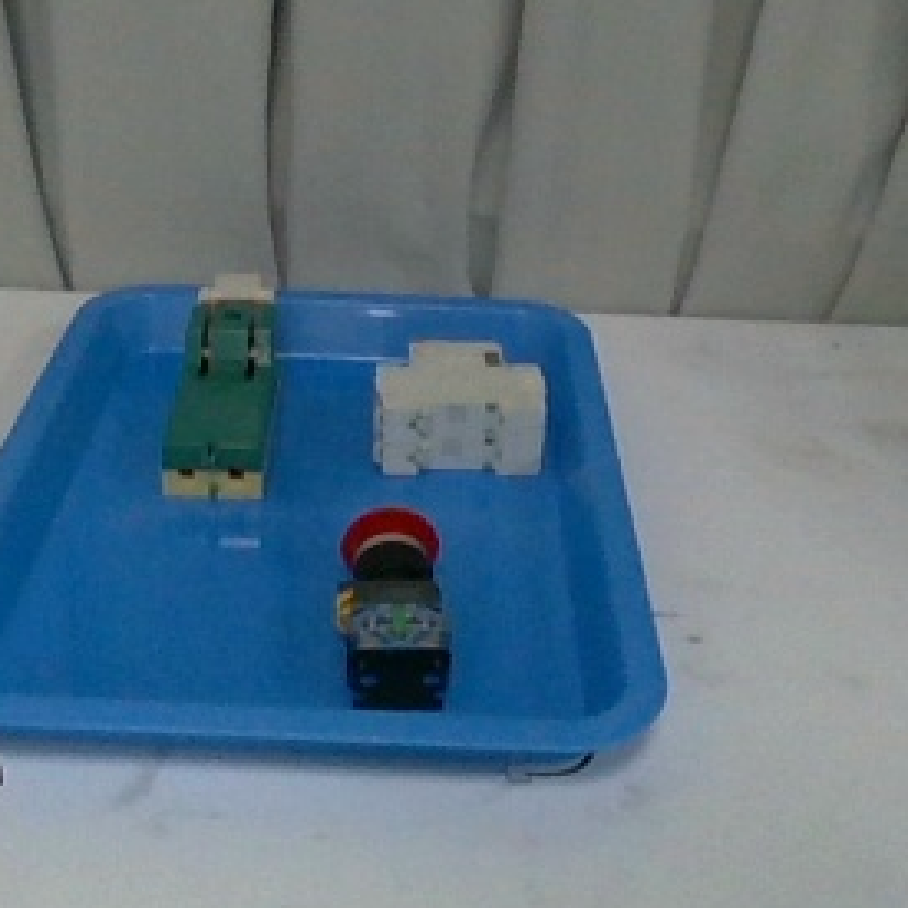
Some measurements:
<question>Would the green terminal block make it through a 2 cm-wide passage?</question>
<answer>No</answer>
